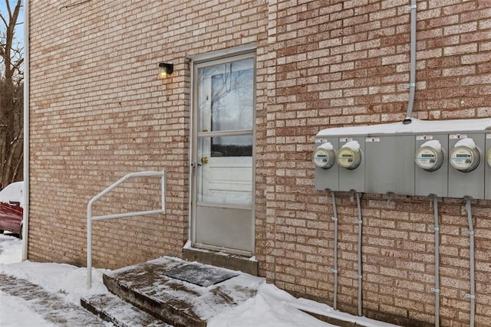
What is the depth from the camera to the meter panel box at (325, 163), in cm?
287.9
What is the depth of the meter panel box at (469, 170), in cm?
231.4
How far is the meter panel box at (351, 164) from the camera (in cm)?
276.0
